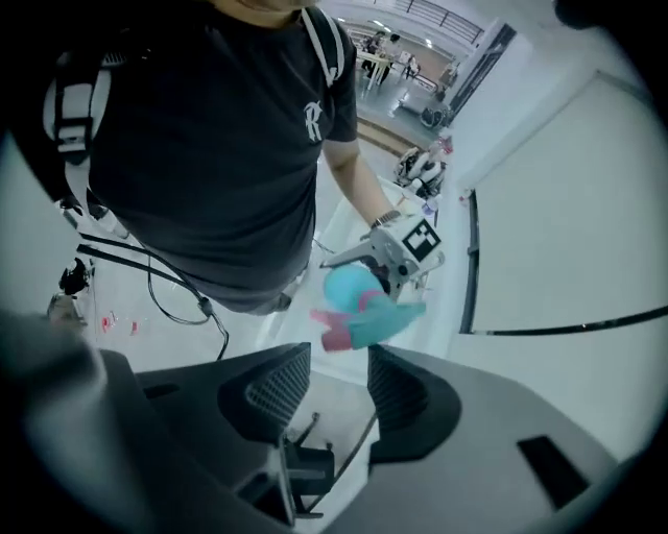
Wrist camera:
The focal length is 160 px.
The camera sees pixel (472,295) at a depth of 1.092 meters.
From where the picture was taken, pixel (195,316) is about 1.187 meters away.
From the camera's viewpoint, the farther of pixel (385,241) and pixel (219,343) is pixel (219,343).
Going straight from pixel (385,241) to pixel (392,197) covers 0.696 meters.
